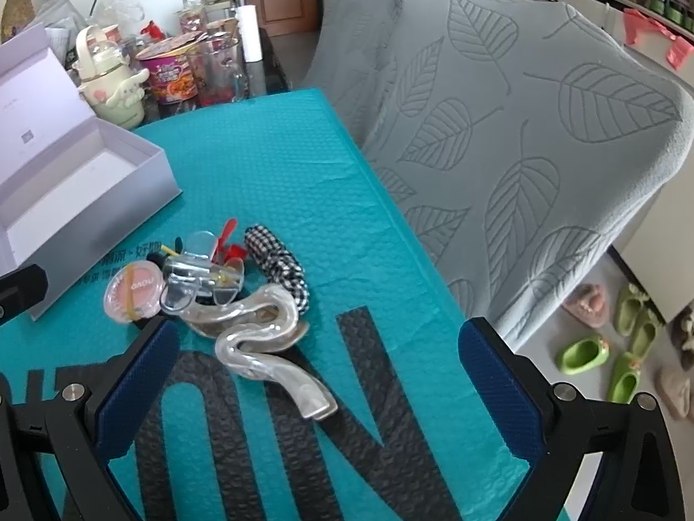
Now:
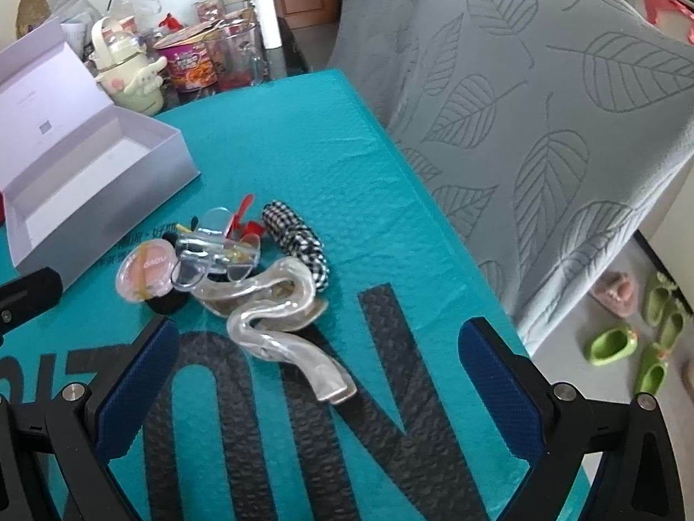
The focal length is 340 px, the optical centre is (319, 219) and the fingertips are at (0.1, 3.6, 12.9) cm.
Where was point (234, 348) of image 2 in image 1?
[220, 367]
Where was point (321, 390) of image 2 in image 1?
[306, 408]
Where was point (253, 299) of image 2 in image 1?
[238, 322]
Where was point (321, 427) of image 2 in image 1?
[306, 441]
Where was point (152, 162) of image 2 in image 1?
[136, 180]
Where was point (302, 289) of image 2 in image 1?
[285, 314]
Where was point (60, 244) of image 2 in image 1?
[46, 257]
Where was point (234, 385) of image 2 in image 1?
[221, 401]
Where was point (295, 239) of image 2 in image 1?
[277, 265]
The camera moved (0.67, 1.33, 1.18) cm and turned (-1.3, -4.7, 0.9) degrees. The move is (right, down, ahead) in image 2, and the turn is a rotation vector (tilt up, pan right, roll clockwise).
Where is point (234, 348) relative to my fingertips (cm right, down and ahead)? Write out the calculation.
Match in image 1: (220, 367)
Lens distortion: too large to triangulate
Estimated depth ≈ 20.8 cm
Right of the camera ≈ -5.6 cm
Down from the camera ≈ 8.5 cm
From the fingertips = (right, down, depth) - fingertips = (-5.6, 8.5, 20.8) - (0.1, 3.6, 12.9) = (-5.7, 4.9, 7.9) cm
Between the fingers? no
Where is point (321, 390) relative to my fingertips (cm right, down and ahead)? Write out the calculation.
Match in image 1: (306, 408)
Lens distortion: too large to triangulate
Estimated depth ≈ 15.2 cm
Right of the camera ≈ 0.1 cm
Down from the camera ≈ 8.4 cm
From the fingertips = (right, down, depth) - fingertips = (0.1, 8.4, 15.2) - (0.1, 3.6, 12.9) = (0.0, 4.8, 2.3) cm
Between the fingers? no
